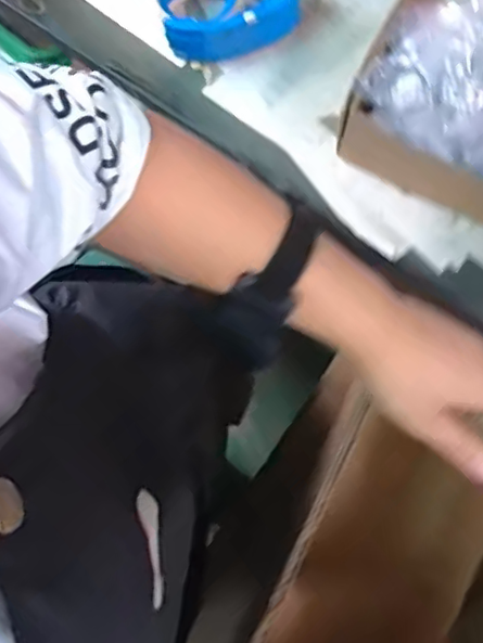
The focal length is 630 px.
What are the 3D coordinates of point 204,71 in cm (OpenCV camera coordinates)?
(-3.5, -24.7, 58.1)

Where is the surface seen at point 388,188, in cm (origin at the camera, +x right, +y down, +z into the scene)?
(13.5, -12.5, 55.1)

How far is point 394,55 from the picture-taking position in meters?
0.483

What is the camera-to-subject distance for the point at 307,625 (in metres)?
0.653

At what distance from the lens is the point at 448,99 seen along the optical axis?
45.1 centimetres

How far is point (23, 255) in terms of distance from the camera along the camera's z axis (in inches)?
9.35

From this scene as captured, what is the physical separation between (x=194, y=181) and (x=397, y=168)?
26.1cm

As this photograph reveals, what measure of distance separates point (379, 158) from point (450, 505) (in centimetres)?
32.7

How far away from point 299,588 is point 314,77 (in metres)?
0.492

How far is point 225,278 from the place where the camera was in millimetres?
373

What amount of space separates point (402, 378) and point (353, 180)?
24.0 cm

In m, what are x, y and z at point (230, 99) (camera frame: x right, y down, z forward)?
(-0.009, -0.216, 0.575)

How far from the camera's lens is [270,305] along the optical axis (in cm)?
35.5

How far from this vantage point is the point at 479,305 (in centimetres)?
53.8

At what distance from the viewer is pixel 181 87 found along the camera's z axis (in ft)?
1.936

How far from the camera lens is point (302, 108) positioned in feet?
1.869
